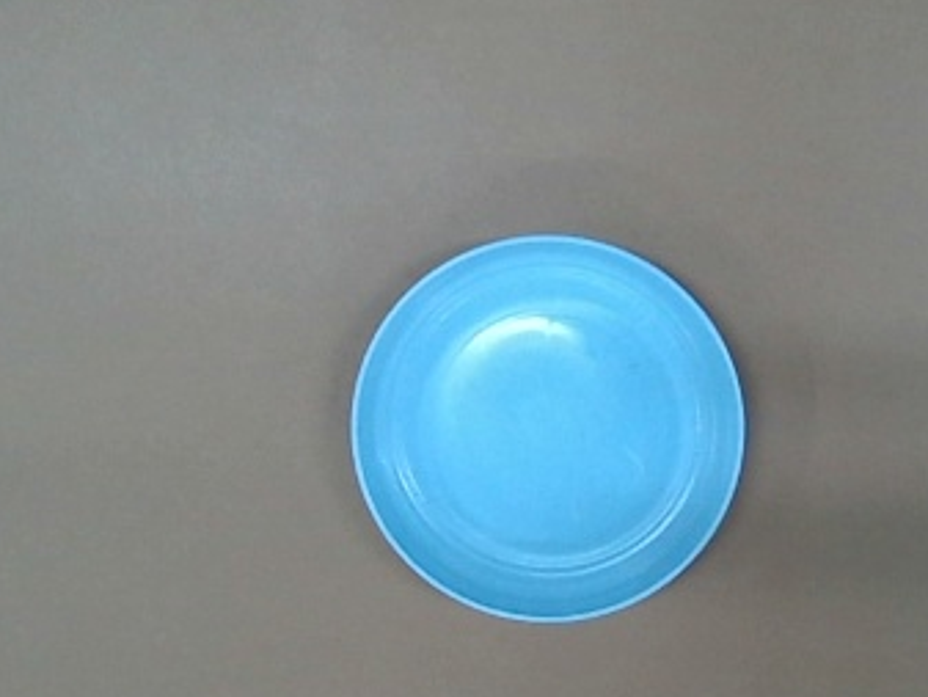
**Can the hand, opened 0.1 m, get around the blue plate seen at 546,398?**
Nope.

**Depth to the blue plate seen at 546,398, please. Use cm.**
56.1 cm.

